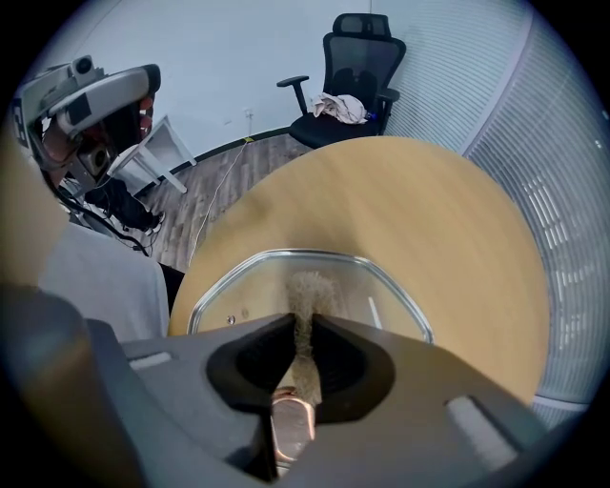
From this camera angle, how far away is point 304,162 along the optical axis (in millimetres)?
237

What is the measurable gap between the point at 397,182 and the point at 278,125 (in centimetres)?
179.3

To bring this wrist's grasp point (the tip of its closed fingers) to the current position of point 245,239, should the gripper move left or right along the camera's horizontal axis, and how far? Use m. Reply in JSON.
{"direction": "left", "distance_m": 0.077}

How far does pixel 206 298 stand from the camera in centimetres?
15.9

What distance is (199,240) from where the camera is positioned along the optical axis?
107.4 centimetres

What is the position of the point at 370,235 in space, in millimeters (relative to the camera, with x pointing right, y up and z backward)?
(84, 9, -179)

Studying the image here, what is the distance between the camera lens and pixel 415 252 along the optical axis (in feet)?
0.55

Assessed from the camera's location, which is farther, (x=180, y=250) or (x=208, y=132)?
(x=208, y=132)

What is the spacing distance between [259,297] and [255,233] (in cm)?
8.6

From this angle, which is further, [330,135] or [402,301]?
[330,135]

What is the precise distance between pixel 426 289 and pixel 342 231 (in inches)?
5.32

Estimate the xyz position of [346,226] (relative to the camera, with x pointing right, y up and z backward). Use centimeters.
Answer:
(5.3, 2.2, -18.6)

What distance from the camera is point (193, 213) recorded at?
3.906 feet

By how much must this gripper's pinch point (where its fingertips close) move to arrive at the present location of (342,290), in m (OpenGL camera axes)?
(0.048, -0.001, -0.050)

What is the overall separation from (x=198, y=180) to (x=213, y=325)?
6.043 feet

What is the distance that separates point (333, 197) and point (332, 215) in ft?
0.10

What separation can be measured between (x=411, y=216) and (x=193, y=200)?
1.76m

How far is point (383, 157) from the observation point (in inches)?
9.14

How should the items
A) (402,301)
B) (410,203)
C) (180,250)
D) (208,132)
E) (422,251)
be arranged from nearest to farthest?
1. (402,301)
2. (422,251)
3. (410,203)
4. (180,250)
5. (208,132)

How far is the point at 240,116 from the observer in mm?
1201

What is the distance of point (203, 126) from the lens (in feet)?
3.81

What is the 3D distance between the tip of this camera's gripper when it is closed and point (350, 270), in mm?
84

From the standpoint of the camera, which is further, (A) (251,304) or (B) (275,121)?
(B) (275,121)

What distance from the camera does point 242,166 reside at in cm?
134.3

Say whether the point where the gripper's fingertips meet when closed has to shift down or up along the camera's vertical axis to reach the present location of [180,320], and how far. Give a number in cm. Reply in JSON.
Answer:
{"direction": "down", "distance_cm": 5.9}

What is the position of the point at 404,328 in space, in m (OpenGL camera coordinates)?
(0.114, -0.100, -0.134)

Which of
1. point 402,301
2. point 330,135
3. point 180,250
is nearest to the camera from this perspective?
point 402,301
